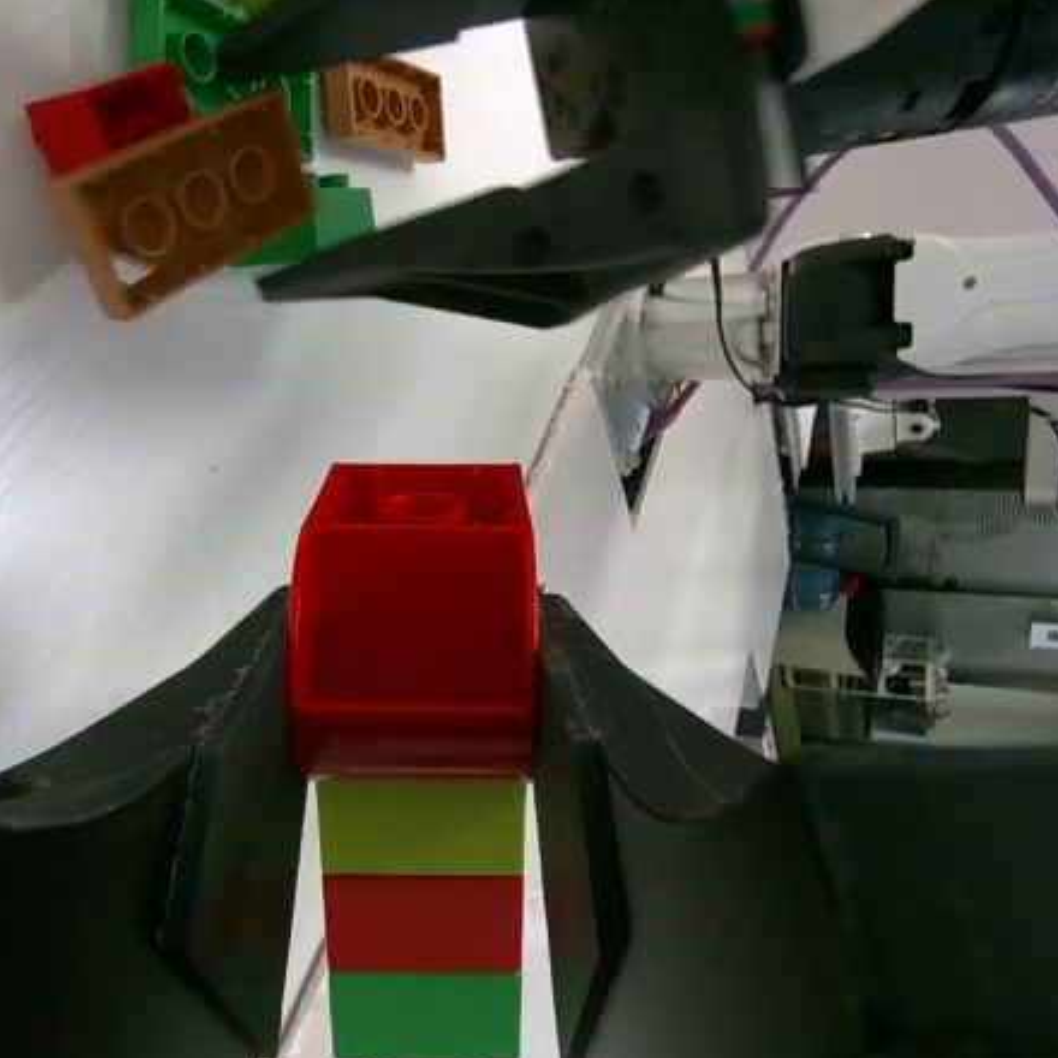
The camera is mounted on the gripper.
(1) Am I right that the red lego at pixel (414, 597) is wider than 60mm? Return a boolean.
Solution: False
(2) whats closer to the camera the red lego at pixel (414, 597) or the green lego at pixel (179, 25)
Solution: The red lego is the nearer one.
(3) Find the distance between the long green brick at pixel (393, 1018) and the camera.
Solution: The camera is 158mm from the long green brick at pixel (393, 1018).
